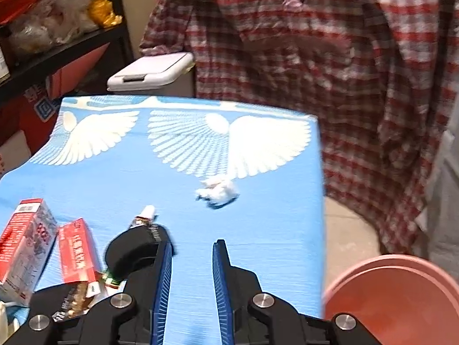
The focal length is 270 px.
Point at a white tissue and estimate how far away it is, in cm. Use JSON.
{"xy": [219, 190], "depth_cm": 29.6}
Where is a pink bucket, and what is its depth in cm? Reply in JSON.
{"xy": [410, 304], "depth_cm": 25.6}
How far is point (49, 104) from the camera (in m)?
0.613
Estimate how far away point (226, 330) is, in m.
0.073
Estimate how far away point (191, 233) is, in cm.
27.9
